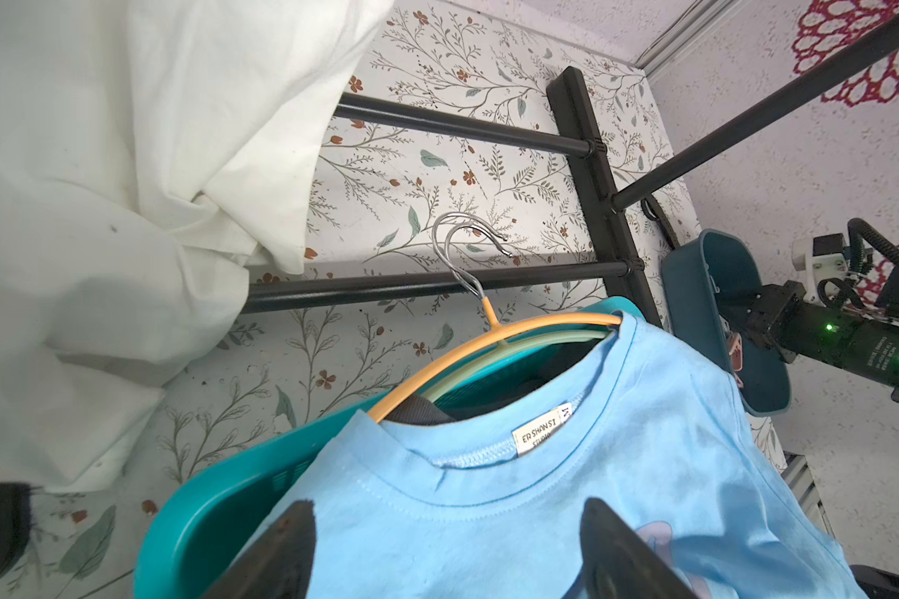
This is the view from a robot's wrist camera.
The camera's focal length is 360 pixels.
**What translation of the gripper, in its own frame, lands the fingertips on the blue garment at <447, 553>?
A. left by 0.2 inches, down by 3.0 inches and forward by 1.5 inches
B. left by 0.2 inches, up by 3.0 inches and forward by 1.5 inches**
A. left by 0.2 inches, down by 3.0 inches and forward by 1.5 inches

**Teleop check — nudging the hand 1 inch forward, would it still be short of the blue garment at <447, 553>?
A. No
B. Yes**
B. Yes

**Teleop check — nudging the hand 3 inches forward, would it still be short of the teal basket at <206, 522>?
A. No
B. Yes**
A. No

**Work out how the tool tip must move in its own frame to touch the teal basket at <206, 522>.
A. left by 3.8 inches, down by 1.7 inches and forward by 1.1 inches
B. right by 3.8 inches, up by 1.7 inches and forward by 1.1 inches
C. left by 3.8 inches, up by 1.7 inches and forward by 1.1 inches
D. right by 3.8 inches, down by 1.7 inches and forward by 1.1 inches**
A. left by 3.8 inches, down by 1.7 inches and forward by 1.1 inches

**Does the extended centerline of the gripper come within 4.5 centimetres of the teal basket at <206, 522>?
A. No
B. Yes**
A. No

